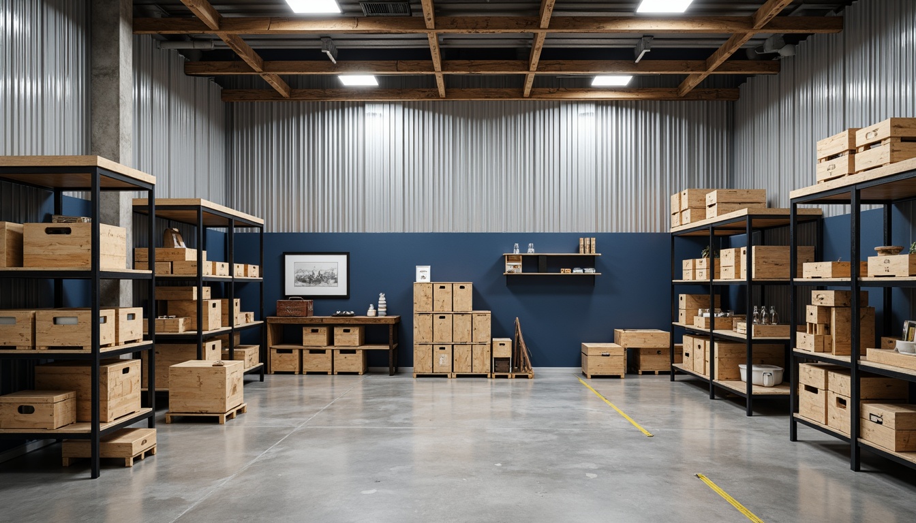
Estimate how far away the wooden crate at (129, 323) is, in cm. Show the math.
Edges: (128, 307), (128, 342)
Actual size ≈ 33.0 cm
Size in pixels = 342 - 307 = 35 px
Focal length ≈ 610 px
Depth = focal length · actual size / size in pixels = 610 · 33.0 / 35 = 575.1 cm
